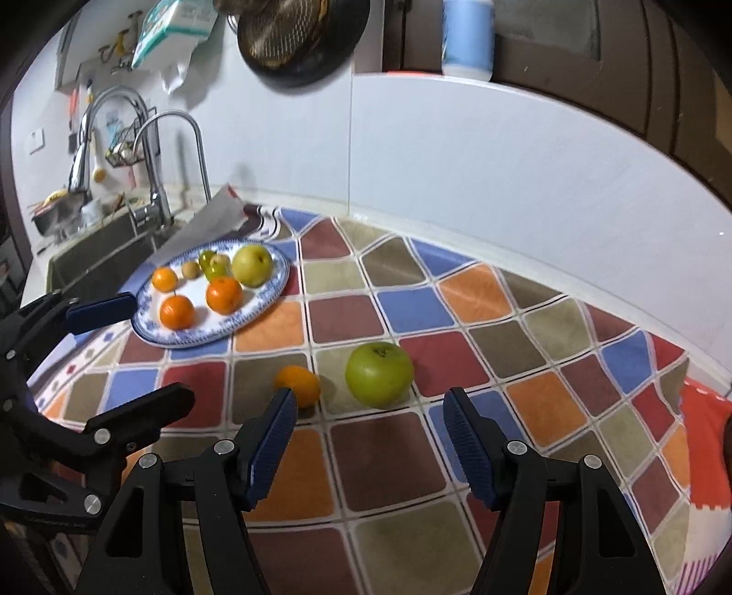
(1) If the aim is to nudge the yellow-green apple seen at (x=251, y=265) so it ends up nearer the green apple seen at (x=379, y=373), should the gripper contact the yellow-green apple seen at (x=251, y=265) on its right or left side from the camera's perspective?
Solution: left
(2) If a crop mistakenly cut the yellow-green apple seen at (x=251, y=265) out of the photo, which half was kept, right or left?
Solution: right
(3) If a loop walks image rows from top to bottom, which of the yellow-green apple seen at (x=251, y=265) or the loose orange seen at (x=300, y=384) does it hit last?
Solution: the loose orange
